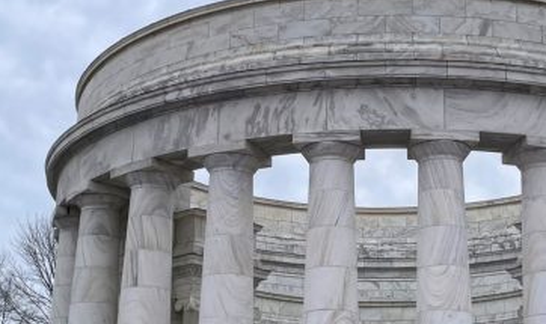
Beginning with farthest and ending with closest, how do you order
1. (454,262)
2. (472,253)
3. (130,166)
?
1. (472,253)
2. (130,166)
3. (454,262)

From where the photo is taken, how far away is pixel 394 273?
5248 centimetres

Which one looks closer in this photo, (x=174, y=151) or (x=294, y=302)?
(x=174, y=151)

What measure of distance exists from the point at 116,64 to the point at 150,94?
17.4ft

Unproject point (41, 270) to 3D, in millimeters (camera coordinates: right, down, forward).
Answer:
(-14429, 6860, 62278)

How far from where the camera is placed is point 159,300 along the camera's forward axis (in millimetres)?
32294

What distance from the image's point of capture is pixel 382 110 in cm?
3019

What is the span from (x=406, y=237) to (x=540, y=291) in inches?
1028

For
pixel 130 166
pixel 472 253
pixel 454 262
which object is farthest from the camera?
pixel 472 253

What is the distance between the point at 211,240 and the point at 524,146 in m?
10.4

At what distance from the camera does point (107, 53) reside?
3835cm

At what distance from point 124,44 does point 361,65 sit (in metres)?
11.2

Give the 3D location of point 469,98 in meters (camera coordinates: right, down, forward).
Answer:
(6.25, -2.03, 30.39)

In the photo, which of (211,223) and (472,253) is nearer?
(211,223)

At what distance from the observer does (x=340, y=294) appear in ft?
93.8

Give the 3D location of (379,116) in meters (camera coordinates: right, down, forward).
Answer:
(3.33, -1.42, 30.14)

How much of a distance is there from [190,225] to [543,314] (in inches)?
612

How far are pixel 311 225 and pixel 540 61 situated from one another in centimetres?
952

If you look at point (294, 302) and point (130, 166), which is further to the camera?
point (294, 302)

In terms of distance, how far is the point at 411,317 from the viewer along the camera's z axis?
5082cm

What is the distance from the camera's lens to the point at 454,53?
102 feet

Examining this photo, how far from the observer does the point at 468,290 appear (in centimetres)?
2842

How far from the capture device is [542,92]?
100ft
